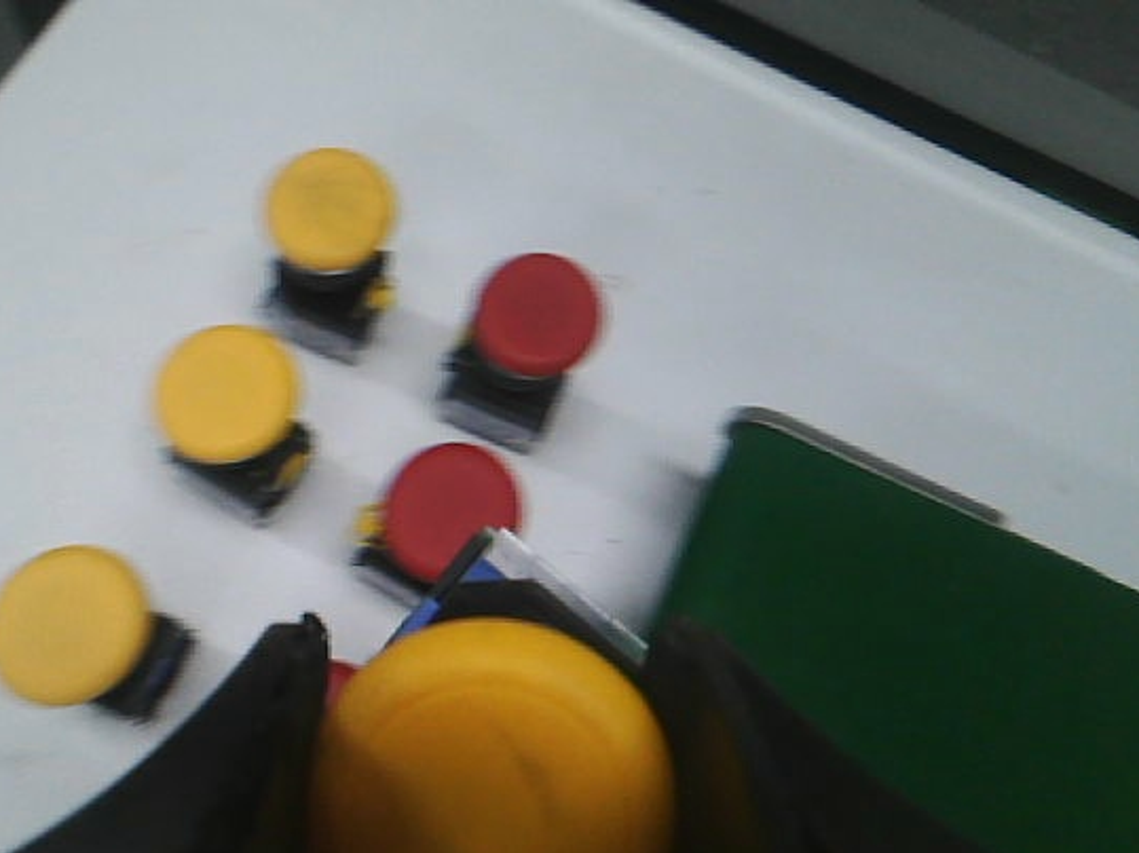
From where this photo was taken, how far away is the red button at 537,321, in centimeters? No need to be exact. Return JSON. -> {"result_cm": 29}
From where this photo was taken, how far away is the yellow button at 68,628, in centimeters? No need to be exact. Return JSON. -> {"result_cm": 25}
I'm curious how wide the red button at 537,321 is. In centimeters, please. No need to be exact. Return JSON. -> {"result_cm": 3}
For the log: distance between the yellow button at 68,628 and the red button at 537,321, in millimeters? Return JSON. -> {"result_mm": 144}
